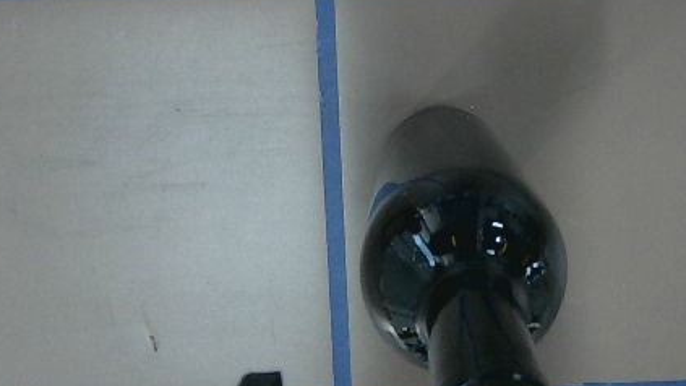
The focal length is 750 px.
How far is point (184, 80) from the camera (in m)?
0.39
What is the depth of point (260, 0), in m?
0.39
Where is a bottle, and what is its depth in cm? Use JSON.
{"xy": [463, 265], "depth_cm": 23.1}
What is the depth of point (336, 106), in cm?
39.8
